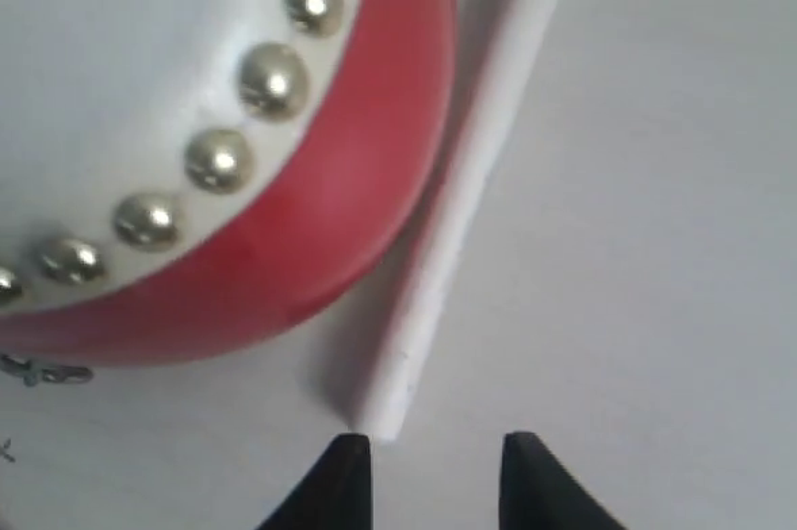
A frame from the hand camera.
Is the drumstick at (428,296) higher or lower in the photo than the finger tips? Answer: Higher.
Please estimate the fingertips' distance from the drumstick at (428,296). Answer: 2.9 inches.
